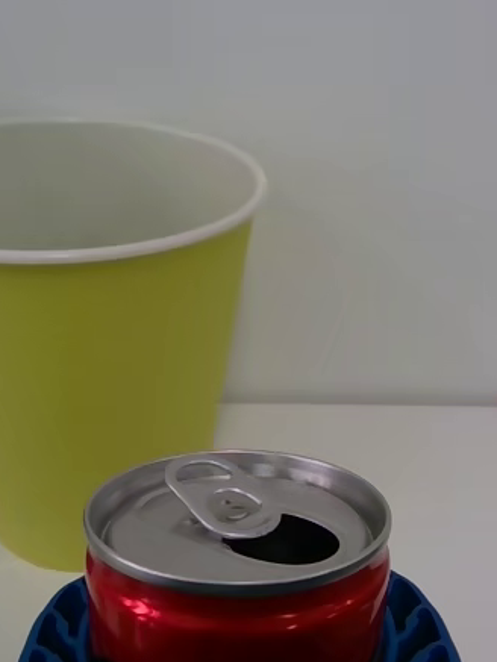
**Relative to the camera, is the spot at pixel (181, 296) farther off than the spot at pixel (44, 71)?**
nope

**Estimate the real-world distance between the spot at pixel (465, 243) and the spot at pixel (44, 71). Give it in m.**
0.309 meters

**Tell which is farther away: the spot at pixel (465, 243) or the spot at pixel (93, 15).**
The more distant is the spot at pixel (465, 243).

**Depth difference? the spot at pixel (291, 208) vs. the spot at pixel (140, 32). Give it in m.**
Something like 0.069 meters.

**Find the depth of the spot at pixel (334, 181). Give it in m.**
0.413 meters, roughly.

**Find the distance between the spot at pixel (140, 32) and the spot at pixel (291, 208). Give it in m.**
roughly 0.145 meters

